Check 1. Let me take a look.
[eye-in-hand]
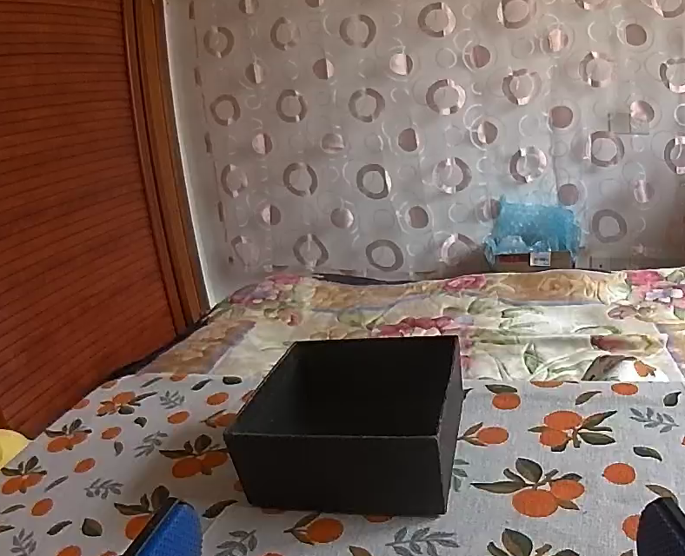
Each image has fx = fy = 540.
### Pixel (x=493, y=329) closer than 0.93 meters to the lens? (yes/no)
no

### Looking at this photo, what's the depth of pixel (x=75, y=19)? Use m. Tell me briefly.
Roughly 1.08 meters.

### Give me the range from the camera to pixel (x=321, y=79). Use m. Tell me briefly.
2.13 meters from the camera.

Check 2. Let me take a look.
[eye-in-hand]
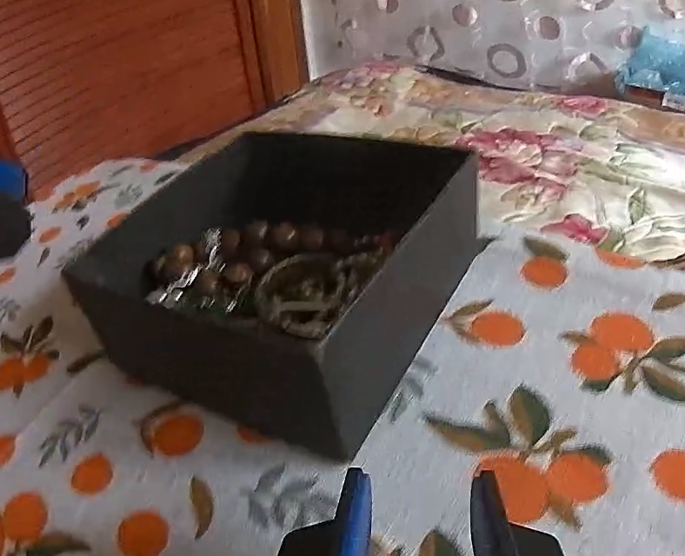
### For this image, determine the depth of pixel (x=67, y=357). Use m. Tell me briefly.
The camera is 0.24 meters from pixel (x=67, y=357).

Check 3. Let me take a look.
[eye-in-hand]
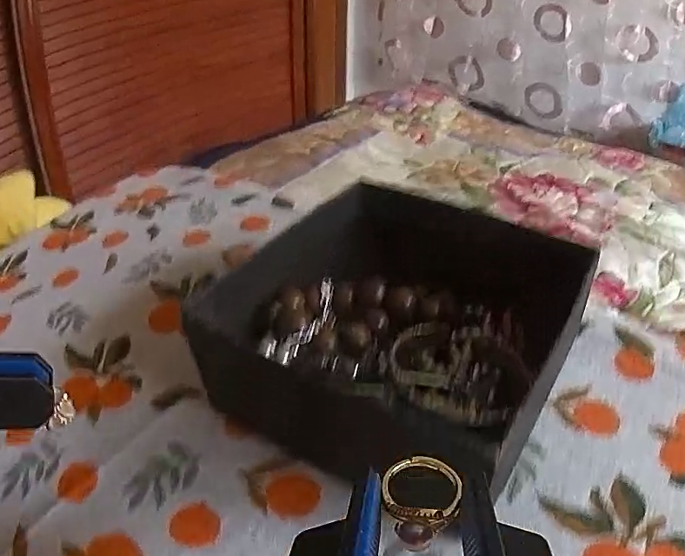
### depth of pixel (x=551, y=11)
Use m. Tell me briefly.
Maybe 1.69 meters.

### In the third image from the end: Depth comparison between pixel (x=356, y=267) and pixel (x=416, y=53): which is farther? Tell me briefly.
Pixel (x=356, y=267), by depth.

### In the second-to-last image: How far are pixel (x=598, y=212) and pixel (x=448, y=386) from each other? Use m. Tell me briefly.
It's about 0.72 meters.

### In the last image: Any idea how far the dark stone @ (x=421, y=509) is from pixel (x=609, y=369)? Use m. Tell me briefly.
The distance is about 0.17 meters.

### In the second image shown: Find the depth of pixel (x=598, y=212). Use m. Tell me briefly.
0.79 meters or so.

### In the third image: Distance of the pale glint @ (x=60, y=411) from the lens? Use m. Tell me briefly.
Estimated at 0.15 meters.

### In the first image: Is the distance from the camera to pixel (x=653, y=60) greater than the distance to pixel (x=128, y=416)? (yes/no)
yes

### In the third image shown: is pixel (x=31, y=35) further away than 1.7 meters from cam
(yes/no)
no

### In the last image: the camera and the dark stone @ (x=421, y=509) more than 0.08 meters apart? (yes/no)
yes

